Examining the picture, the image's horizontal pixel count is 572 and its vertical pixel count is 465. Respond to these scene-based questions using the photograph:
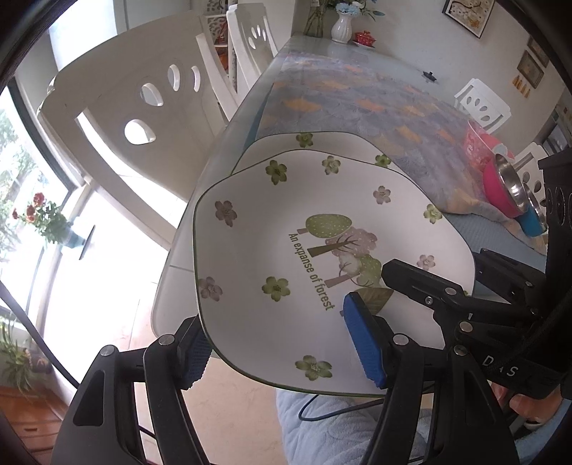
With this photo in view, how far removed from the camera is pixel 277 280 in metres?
0.134

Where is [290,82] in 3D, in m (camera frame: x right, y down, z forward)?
(0.011, -0.289, 0.333)

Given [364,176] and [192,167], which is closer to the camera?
[364,176]

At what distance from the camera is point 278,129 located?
255 millimetres

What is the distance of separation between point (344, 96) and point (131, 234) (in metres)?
1.144

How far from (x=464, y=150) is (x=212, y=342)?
0.539 metres

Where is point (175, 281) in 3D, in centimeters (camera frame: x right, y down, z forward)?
(-9.3, 3.6, 16.9)

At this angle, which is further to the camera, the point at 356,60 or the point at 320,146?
the point at 356,60

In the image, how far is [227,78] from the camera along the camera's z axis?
36.7 cm

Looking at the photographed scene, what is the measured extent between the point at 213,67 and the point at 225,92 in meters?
0.068

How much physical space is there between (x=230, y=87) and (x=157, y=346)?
0.486 metres

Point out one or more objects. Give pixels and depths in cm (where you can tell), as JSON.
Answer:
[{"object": "vase", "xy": [340, 26]}, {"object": "patterned cloth", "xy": [357, 104], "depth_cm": 32.1}]

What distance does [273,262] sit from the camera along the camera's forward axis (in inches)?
5.52

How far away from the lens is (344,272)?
0.472 ft

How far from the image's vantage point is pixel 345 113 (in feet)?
0.973

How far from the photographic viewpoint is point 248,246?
138 mm

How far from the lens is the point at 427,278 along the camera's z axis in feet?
0.332

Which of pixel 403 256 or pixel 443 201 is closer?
pixel 403 256
